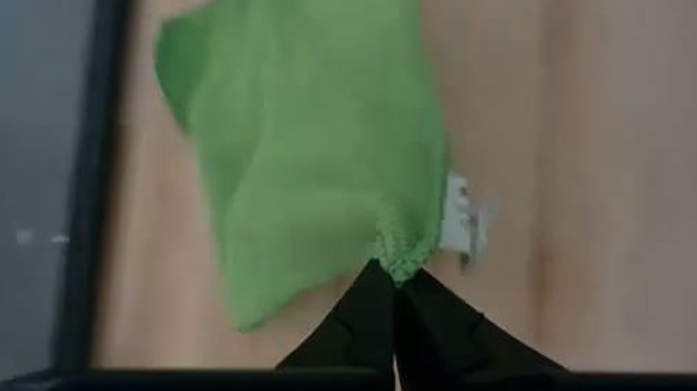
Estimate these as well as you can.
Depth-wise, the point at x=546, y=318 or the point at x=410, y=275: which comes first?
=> The point at x=410, y=275
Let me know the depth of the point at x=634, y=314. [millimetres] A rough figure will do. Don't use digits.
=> Two hundred ninety-seven millimetres
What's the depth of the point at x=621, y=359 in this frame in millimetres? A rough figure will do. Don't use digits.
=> Two hundred ninety-six millimetres
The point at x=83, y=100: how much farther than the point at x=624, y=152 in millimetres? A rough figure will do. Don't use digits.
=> One hundred forty-four millimetres
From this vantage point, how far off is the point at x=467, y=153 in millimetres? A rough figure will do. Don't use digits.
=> Three hundred forty-seven millimetres
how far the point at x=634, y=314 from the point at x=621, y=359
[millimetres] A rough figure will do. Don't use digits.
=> Thirty-one millimetres
